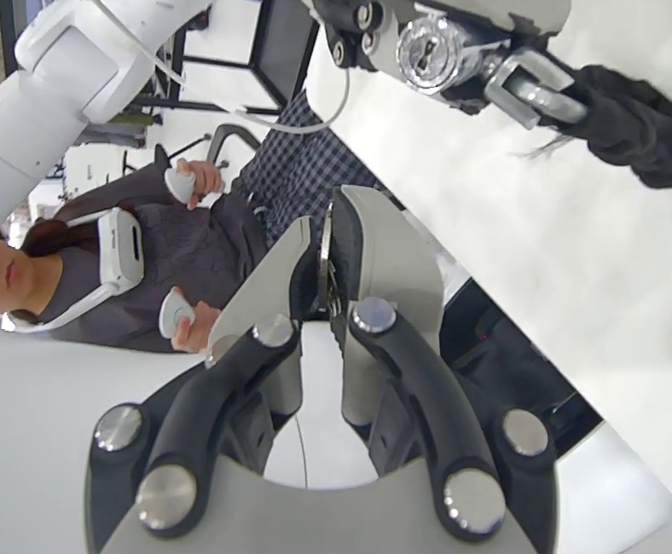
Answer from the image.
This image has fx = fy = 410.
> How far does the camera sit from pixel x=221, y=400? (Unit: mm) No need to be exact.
74
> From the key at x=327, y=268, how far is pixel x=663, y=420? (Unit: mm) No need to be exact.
350
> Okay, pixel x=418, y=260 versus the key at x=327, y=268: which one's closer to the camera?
pixel x=418, y=260
